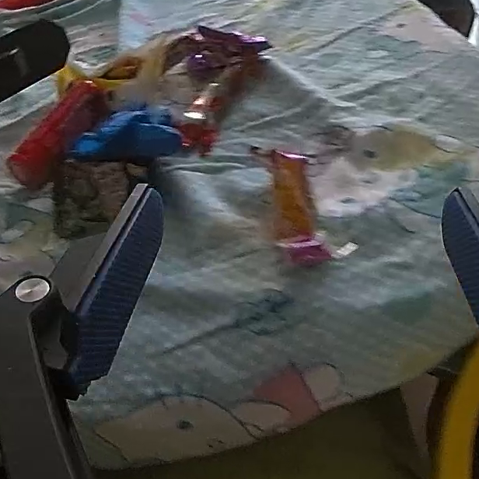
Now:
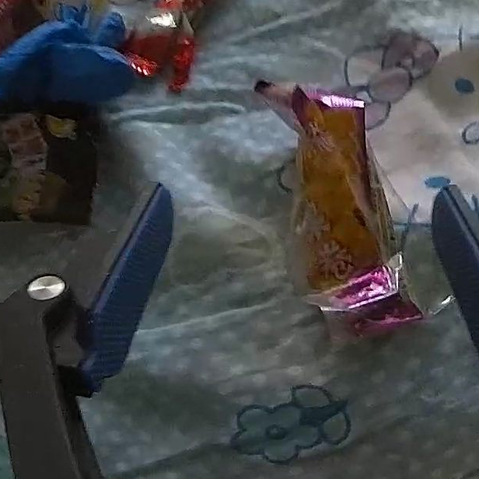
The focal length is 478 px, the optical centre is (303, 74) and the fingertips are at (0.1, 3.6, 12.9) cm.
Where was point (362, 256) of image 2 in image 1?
[301, 227]
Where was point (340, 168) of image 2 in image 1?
[292, 185]
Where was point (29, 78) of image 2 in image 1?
[122, 139]
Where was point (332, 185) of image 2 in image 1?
[287, 192]
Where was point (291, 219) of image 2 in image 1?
[268, 216]
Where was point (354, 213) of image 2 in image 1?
[297, 206]
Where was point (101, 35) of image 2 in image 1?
[159, 120]
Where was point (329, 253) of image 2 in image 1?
[284, 225]
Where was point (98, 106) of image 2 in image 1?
[158, 161]
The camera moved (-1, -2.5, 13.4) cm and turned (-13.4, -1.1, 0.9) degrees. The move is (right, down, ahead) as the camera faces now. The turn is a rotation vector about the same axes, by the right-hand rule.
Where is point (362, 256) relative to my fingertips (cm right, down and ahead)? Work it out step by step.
Same point in image 1: (301, 227)
Lens distortion: noticeable, but triangulation still works here
Without the rotation = (301, 227) rotated by (13.4, 1.1, -0.9) degrees = (312, 110)
Shift in y = 110 − 256 = -146 px
Pixels from centre = 110 − 74 = 36 px
Depth = (focal length × move down − pixels from centre × move ahead) / shift = (478 × (-2.5) − 36 × 13.4) / (-146) = (-1195 − 482.4) / (-146) = -1677.4 / (-146) = 11.5 cm
Right of the camera ≈ 1.5 cm
Down from the camera ≈ 4.6 cm
From the fingertips = (right, down, depth) − fingertips = (1.5, 4.6, 11.5) − (0.1, 3.6, 12.9) = (1.4, 1.0, -1.4) cm
Between the fingers? yes
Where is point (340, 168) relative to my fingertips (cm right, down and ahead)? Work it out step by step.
Same point in image 1: (292, 185)
Lens distortion: small
Without the rotation = (292, 185) rotated by (13.4, 1.1, -0.9) degrees = (302, 71)
Shift in y = 71 − 168 = -97 px
Pixels from centre = 71 − 74 = -3 px
Depth = (focal length × move down − pixels from centre × move ahead) / shift = (478 × (-2.5) − (-3) × 13.4) / (-97) = (-1195 − (-40.2)) / (-97) = -1154.8 / (-97) = 11.9 cm
Right of the camera = (x − centre x) × depth / focal length = (340 − 303) × 11.9 / 478 = 0.9 cm
Down from the camera = (y − centre y) × depth / focal length = (168 − 74) × 11.9 / 478 = 2.3 cm
From the fingertips = (right, down, depth) − fingertips = (0.9, 2.3, 11.9) − (0.1, 3.6, 12.9) = (0.8, -1.3, -1.0) cm
Between the fingers? maybe
